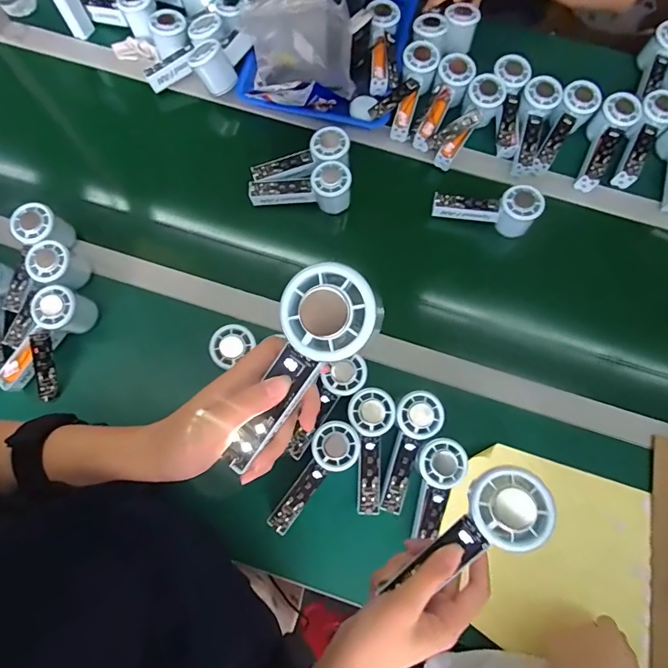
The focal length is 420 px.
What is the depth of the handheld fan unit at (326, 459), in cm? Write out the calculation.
Opposite edges: (356, 432), (266, 523)
Real span ≈ 15.7 cm
Span in pixels = √((356 - 266)² + (523 - 432)²) = 128 px
Distance = focal length · real span / span in pixels = 420 · 15.7 / 128 = 51.5 cm
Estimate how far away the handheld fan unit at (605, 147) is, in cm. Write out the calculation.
Opposite edges: (633, 94), (574, 188)
Real span ≈ 17.5 cm
Span in pixels = √((633 - 574)² + (188 - 94)²) = 111 px
Distance = focal length · real span / span in pixels = 420 · 17.5 / 111 = 66.2 cm
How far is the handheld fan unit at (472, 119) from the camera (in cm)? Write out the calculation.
Opposite edges: (499, 78), (438, 168)
Real span ≈ 17.3 cm
Span in pixels = √((499 - 438)² + (168 - 78)²) = 109 px
Distance = focal length · real span / span in pixels = 420 · 17.3 / 109 = 66.7 cm
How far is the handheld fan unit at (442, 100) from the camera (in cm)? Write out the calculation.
Opposite edges: (465, 54), (413, 146)
Real span ≈ 17.0 cm
Span in pixels = √((465 - 413)² + (146 - 54)²) = 106 px
Distance = focal length · real span / span in pixels = 420 · 17.0 / 106 = 67.4 cm
